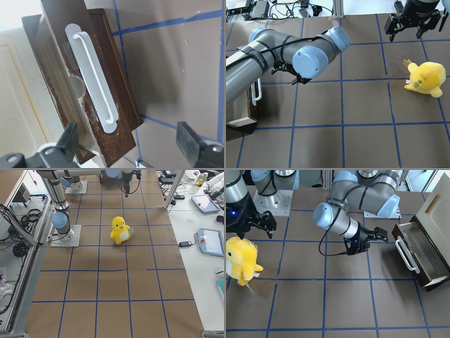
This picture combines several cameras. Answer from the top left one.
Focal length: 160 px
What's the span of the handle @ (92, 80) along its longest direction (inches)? 8.1 inches
